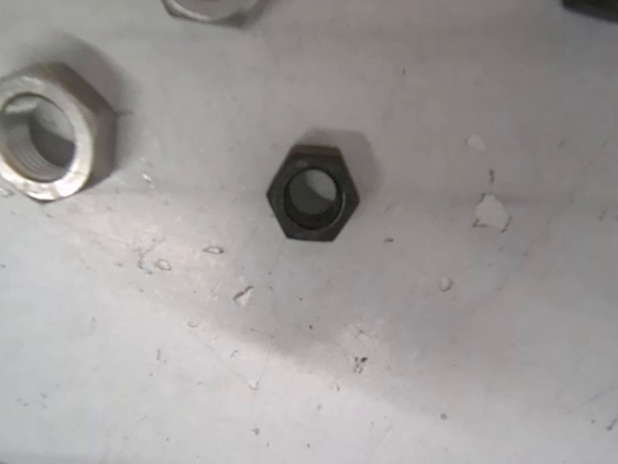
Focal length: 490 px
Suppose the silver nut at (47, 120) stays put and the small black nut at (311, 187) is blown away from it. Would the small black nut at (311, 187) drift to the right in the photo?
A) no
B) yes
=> B
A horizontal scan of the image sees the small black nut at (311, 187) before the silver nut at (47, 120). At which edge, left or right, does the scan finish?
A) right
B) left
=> B
